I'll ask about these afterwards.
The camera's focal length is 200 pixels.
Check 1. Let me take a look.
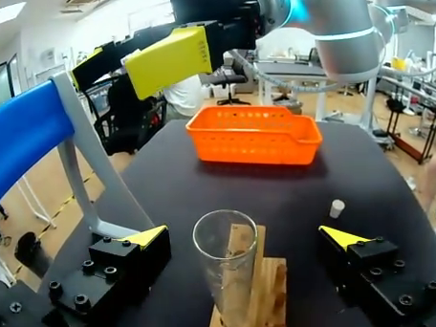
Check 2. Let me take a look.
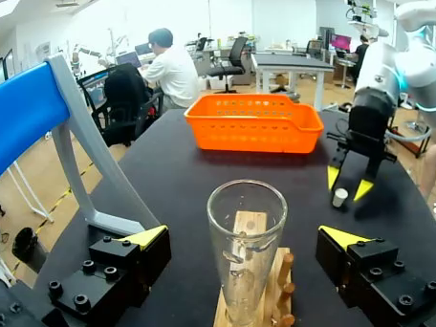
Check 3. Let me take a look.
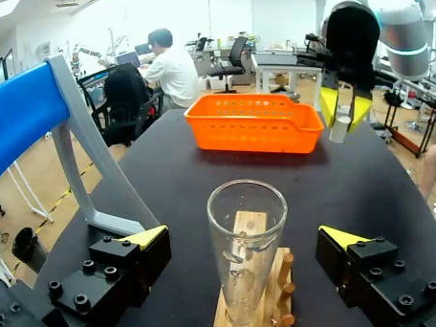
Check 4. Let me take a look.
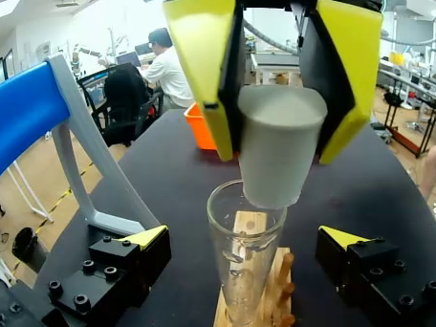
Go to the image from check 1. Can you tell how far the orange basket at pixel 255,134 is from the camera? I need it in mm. 395
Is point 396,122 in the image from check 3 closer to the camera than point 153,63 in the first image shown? nope
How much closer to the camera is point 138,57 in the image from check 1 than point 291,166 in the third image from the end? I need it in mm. 313
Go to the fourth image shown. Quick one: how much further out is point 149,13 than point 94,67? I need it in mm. 1525
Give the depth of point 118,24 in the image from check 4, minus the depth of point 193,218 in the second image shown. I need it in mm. 3972
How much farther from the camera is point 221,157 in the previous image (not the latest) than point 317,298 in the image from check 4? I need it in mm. 260
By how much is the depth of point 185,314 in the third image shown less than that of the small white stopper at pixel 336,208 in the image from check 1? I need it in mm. 90
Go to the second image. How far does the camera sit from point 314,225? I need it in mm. 270
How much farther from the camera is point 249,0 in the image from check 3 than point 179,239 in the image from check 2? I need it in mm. 3362
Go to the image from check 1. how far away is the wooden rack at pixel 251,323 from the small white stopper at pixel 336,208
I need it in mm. 232
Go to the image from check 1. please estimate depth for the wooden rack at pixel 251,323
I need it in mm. 125
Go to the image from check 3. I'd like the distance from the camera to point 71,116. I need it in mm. 164
